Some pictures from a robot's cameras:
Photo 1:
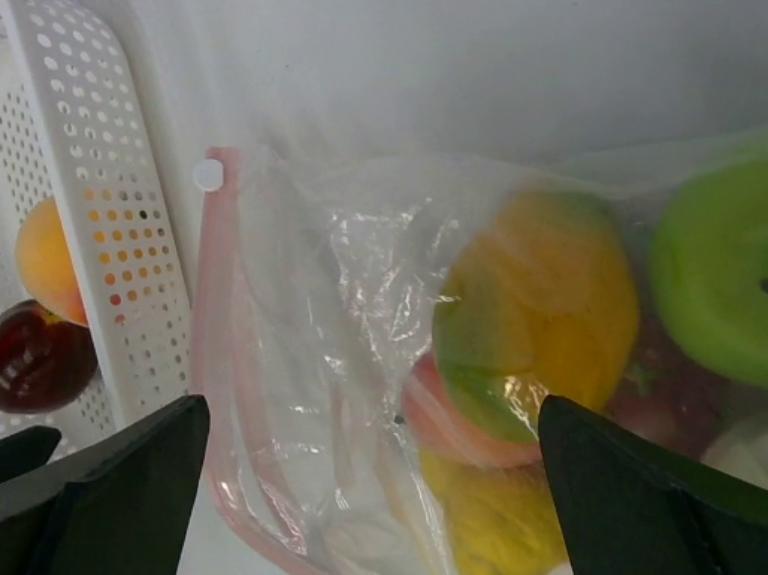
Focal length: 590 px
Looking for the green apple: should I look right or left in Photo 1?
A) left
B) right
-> B
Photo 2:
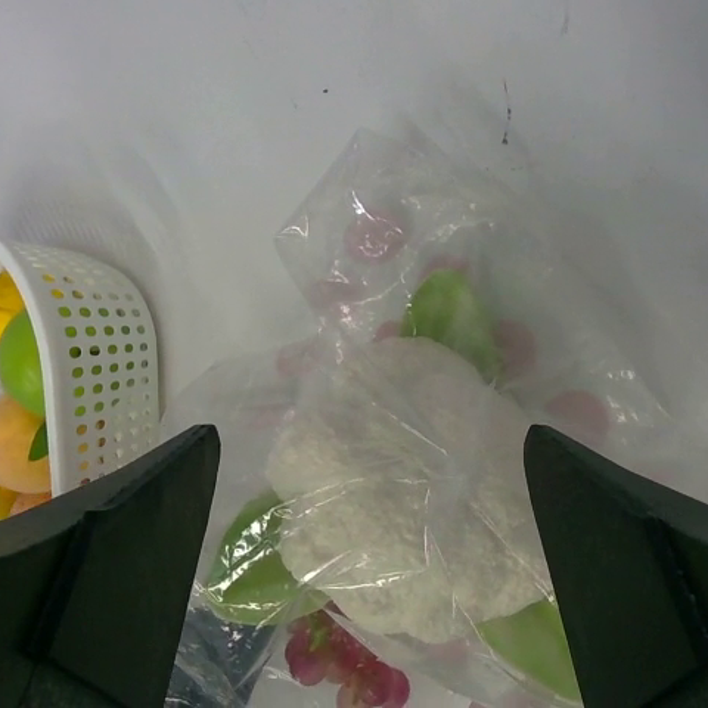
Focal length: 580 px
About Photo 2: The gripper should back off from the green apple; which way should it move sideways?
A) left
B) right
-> B
